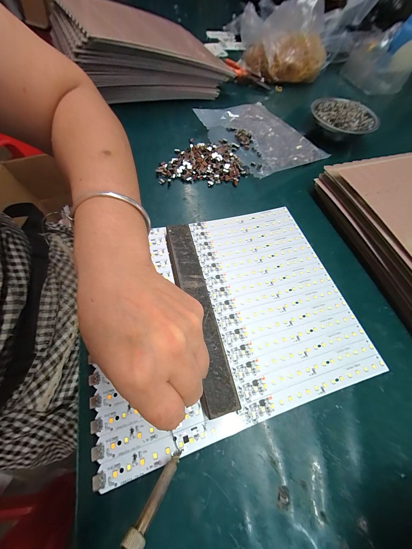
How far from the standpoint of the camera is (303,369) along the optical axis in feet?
0.659

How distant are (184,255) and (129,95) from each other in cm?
37.7

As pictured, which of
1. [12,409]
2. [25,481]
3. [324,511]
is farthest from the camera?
[25,481]

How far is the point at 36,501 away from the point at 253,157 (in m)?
1.071

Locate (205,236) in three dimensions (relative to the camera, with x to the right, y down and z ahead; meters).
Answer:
(-0.001, -0.052, 0.267)

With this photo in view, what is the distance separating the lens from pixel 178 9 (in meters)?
0.656

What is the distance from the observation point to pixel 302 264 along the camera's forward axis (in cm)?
25.9

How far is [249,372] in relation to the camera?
19.4 cm

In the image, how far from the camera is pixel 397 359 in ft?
0.694

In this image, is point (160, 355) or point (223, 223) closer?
point (160, 355)

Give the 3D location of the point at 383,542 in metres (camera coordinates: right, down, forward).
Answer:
(0.139, 0.210, 0.150)

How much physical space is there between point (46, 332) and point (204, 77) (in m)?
0.546

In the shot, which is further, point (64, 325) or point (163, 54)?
point (163, 54)

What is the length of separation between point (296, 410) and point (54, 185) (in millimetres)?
1100

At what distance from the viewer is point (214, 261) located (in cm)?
25.0

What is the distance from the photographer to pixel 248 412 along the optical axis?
0.587ft

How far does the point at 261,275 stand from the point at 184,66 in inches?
16.98

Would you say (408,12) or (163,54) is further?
(408,12)

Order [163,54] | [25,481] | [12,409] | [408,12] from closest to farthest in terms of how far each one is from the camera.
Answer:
[12,409] → [163,54] → [408,12] → [25,481]

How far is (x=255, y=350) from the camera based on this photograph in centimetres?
20.5

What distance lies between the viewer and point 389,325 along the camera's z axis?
22.9 centimetres

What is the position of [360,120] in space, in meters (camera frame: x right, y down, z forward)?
(0.298, -0.298, 0.369)

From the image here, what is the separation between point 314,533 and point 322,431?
6.7 centimetres
